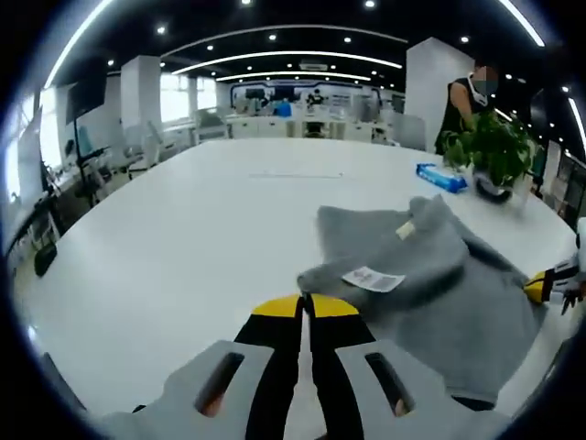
nearer the camera, the surface at (407, 96) or the surface at (316, 58): The surface at (407, 96).
further back: the surface at (204, 60) or the surface at (279, 344): The surface at (204, 60).
the surface at (255, 101) distance to camera: 15.8 feet.
the surface at (355, 82) camera depth: 16.2 feet.
sensor-to-surface at (248, 163) distance: 1.9 feet.
